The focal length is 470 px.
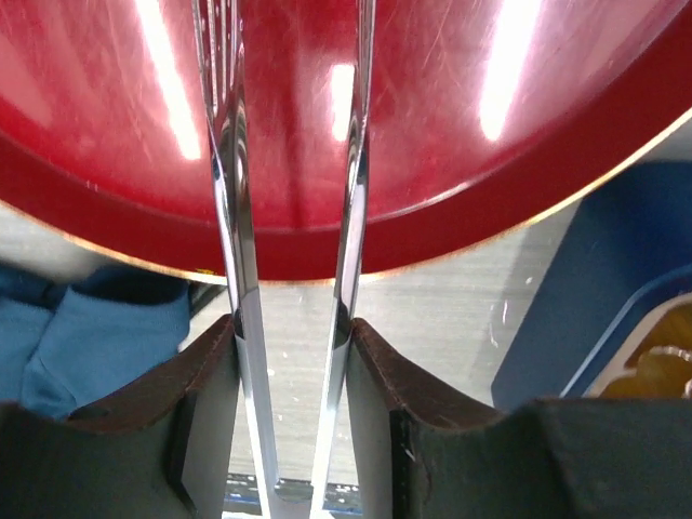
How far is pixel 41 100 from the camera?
0.562ft

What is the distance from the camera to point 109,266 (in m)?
0.237

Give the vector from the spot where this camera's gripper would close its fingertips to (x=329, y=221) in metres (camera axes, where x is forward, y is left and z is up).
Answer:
(0.058, -0.010, 0.037)

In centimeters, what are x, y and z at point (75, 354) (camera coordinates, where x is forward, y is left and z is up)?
(24.5, 15.1, -5.3)

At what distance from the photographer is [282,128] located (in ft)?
0.578

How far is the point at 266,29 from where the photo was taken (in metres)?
0.151

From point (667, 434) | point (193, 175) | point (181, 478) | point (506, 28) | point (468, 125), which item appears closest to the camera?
point (667, 434)

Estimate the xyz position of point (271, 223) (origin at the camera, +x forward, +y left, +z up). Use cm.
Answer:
(20.8, 3.4, 1.6)

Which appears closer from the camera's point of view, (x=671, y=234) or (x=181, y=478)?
(x=181, y=478)

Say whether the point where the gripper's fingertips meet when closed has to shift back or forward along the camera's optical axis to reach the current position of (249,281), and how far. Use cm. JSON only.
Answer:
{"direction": "back", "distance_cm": 2.9}

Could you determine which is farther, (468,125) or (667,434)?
(468,125)

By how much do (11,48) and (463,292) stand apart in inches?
8.59

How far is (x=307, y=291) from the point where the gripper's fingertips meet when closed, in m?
0.098

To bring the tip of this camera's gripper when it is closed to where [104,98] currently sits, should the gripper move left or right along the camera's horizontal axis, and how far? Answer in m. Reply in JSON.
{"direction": "left", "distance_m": 0.074}

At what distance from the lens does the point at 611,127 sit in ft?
0.515

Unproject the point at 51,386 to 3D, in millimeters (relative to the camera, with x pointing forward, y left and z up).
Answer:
(273, 184, -80)

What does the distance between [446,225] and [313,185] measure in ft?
0.183

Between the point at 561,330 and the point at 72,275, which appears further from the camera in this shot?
the point at 72,275

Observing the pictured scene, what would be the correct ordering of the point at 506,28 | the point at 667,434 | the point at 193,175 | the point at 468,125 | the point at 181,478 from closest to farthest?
the point at 667,434 → the point at 181,478 → the point at 506,28 → the point at 468,125 → the point at 193,175

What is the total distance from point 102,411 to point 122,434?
2.7cm

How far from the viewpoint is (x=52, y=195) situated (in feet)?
0.614

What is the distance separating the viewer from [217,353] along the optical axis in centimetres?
10.3

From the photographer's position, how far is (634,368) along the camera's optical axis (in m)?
0.178

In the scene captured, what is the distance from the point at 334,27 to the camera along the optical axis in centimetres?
15.0

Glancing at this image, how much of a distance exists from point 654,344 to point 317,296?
145 mm

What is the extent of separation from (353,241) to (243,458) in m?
0.357

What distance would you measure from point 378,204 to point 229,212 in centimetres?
10.1
